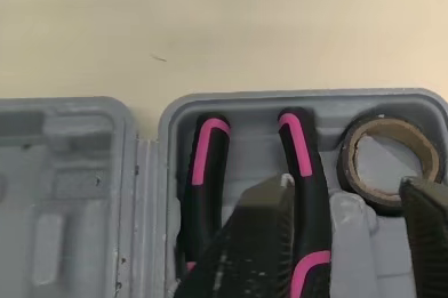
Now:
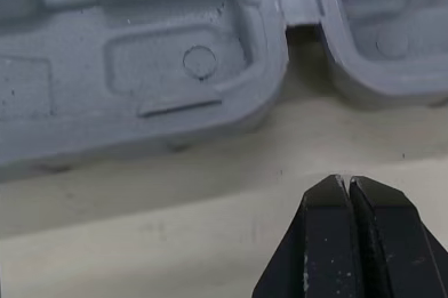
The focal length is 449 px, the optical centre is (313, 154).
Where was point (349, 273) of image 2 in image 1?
on the gripper
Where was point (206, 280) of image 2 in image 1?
out of view
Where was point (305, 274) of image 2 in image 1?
on the gripper
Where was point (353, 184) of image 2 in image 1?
on the gripper
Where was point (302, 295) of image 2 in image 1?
on the gripper
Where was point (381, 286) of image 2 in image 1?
on the gripper
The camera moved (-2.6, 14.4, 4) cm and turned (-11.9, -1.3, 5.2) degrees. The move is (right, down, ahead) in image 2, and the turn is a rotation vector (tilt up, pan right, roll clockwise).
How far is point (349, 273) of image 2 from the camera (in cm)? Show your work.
Match in image 1: it moves with the camera, so can't triangulate
Estimated depth ~ 6.4 cm
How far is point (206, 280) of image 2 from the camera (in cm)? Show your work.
Match in image 1: out of view, so can't triangulate
Estimated depth ~ 9.7 cm
